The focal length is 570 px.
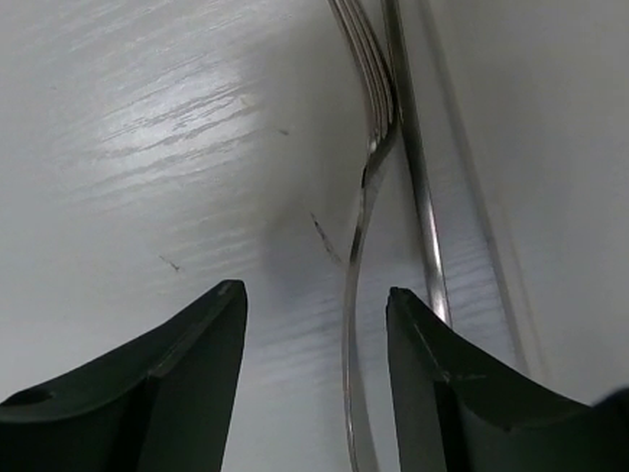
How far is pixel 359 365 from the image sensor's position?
0.178m

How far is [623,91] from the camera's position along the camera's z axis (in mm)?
141

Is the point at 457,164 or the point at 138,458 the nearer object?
the point at 138,458

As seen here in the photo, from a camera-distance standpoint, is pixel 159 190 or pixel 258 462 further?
pixel 258 462

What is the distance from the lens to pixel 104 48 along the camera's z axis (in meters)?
0.147

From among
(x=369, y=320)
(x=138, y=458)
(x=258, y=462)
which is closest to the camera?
(x=138, y=458)

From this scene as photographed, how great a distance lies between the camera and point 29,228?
0.168m

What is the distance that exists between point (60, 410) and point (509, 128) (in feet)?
0.404

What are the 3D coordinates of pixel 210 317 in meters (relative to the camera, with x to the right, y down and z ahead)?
(-0.021, 0.017, 0.116)

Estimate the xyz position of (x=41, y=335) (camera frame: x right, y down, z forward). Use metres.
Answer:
(-0.087, 0.031, 0.182)

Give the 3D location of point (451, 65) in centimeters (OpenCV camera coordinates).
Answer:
(3.5, -4.3, 14.2)

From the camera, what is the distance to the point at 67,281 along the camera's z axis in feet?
0.572

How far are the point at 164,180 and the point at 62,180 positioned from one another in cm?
2.9

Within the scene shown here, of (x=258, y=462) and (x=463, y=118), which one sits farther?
(x=258, y=462)

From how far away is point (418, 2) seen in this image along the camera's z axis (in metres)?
0.137

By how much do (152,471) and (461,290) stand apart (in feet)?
0.360

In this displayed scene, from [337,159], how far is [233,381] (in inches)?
2.48

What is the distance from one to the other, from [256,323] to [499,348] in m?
0.075

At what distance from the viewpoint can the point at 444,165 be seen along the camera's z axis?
152 millimetres

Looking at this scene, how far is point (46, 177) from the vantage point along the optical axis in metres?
0.162

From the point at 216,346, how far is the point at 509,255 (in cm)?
8.9

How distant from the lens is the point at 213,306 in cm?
12.4

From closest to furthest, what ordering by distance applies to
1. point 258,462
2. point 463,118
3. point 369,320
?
point 463,118, point 369,320, point 258,462
